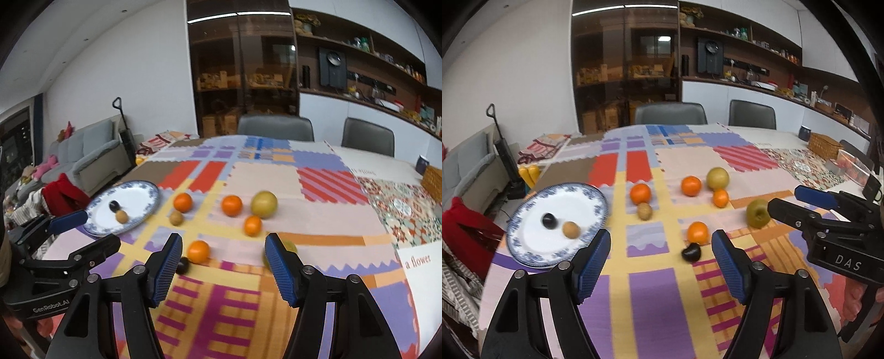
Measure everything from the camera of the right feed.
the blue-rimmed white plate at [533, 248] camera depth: 209 mm
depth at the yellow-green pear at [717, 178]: 320 mm
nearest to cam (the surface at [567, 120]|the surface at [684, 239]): the surface at [684, 239]
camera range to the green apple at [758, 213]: 242 mm
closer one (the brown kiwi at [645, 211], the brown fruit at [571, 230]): the brown fruit
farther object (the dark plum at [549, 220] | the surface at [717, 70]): the surface at [717, 70]
